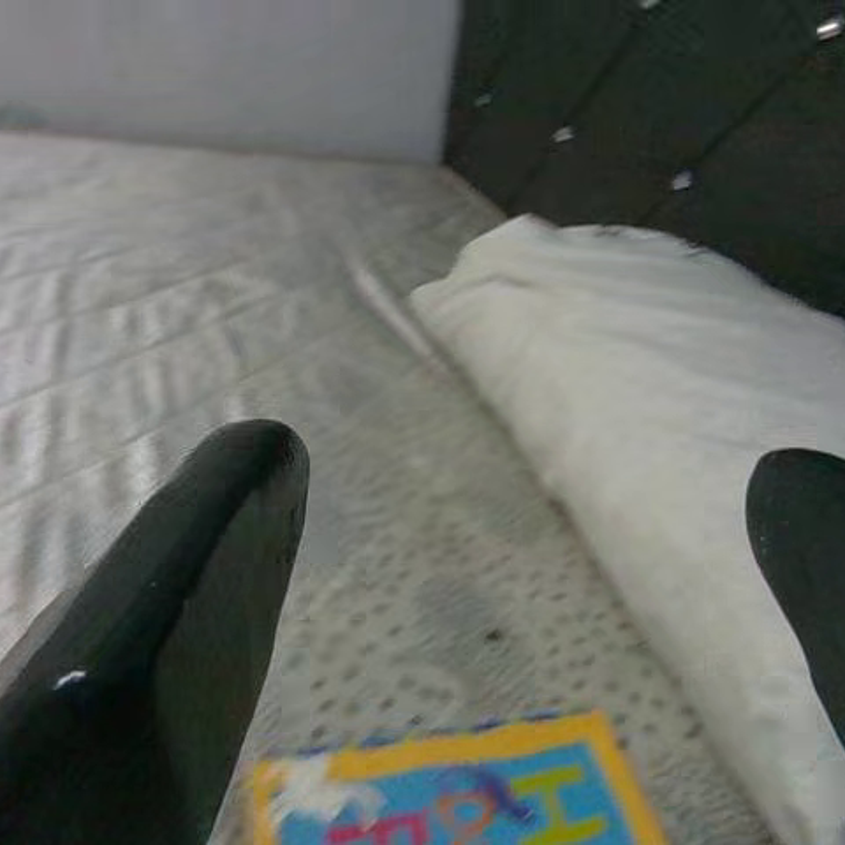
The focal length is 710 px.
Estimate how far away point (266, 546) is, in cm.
8.5
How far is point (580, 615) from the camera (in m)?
0.470
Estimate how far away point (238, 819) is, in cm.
31.3
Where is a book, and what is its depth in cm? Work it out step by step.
Location: (460, 791)
Opposite edges: (249, 778), (636, 778)
Apparent span = 636 - 249 = 387 px
Actual span ≈ 19.3 cm
Distance from the camera = focal length · actual span / apparent span = 710 · 19.3 / 387 = 35.4 cm
